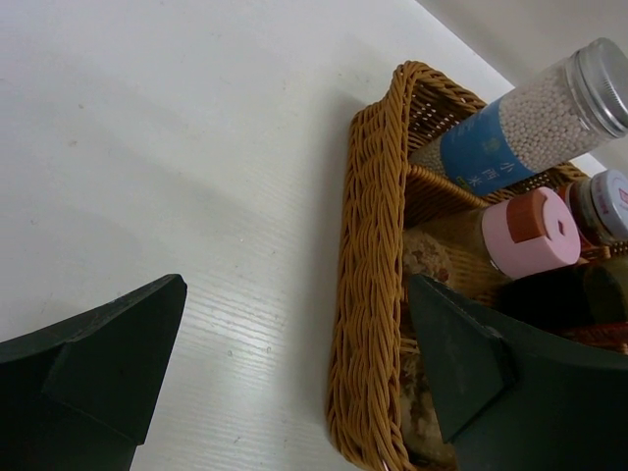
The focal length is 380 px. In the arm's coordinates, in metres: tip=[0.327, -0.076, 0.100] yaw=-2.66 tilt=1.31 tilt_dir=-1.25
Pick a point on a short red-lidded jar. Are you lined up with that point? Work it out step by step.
Short red-lidded jar: pixel (603, 206)
Spot straight below the gripper: (218, 320)
Gap right in the picture ≈ 0.272 m
Gap up in the picture ≈ 0.097 m
Picture right, in the arm's axes = (cos(yaw), sin(yaw)) = (cos(-2.66), sin(-2.66)) = (-0.886, -0.463)
Picture up, in the arm's axes = (-sin(yaw), cos(yaw)) = (0.463, -0.886)
Move = gap right × picture right + gap up × picture up = 0.272 × (-0.886, -0.463) + 0.097 × (0.463, -0.886) = (-0.196, -0.212) m
Target = tip + move = (0.327, -0.076) + (-0.196, -0.212) = (0.131, -0.288) m
Distance to move = √((-0.196)² + (-0.212)²) = 0.289 m
Lined up (within 0.02 m)? 0.289 ≥ 0.02, so no
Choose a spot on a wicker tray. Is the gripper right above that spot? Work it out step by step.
Wicker tray: pixel (368, 294)
Spot straight below the gripper: (218, 320)
Gap right in the picture ≈ 0.074 m
Gap up in the picture ≈ 0.014 m
Picture right, in the arm's axes = (cos(yaw), sin(yaw)) = (cos(-2.66), sin(-2.66)) = (-0.886, -0.463)
Picture up, in the arm's axes = (-sin(yaw), cos(yaw)) = (0.463, -0.886)
Move = gap right × picture right + gap up × picture up = 0.074 × (-0.886, -0.463) + 0.014 × (0.463, -0.886) = (-0.059, -0.047) m
Target = tip + move = (0.327, -0.076) + (-0.059, -0.047) = (0.268, -0.123) m
Distance to move = √((-0.059)² + (-0.047)²) = 0.075 m
Lined up (within 0.02 m)? 0.075 ≥ 0.02, so no
